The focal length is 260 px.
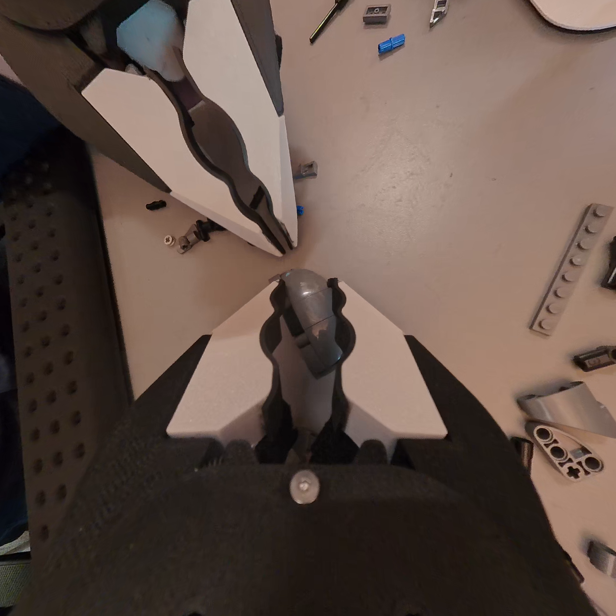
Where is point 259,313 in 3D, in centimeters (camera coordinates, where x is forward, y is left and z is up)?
(10.4, 1.9, -0.2)

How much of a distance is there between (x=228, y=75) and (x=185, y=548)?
0.470ft

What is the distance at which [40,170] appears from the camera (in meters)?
0.230

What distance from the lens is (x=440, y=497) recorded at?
0.048 metres

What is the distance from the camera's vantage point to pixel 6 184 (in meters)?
0.245

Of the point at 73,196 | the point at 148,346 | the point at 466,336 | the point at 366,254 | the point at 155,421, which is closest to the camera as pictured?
the point at 155,421

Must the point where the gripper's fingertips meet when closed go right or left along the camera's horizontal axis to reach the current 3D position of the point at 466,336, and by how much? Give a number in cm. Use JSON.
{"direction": "right", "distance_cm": 8.0}

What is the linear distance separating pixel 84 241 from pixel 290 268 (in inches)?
7.12

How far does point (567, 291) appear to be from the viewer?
117 mm

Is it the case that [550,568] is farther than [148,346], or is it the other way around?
[148,346]

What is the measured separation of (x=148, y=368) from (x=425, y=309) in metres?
0.195

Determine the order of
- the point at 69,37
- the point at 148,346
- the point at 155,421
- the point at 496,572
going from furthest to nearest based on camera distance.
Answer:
the point at 148,346, the point at 69,37, the point at 155,421, the point at 496,572

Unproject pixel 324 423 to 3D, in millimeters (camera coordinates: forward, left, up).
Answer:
(147, -10, -66)

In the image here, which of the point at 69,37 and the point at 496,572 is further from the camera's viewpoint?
the point at 69,37

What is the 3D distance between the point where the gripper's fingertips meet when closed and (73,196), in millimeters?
228

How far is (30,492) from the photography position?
0.605ft

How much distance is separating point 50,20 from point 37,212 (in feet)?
0.682

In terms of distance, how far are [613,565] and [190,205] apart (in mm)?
233

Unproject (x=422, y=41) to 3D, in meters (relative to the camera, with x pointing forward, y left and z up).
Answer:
(0.158, -0.070, 0.163)

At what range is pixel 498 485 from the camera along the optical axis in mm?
53

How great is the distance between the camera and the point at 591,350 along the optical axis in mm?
115

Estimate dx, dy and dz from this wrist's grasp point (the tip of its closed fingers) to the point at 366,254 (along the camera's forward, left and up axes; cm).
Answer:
(0.1, -3.4, 1.7)

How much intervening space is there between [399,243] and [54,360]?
258 mm

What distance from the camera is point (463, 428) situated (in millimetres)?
64

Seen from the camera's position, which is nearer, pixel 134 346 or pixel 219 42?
pixel 219 42

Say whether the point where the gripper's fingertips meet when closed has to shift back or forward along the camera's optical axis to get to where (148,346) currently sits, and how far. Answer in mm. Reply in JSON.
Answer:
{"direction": "forward", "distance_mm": 43}

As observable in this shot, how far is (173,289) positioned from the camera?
195 mm
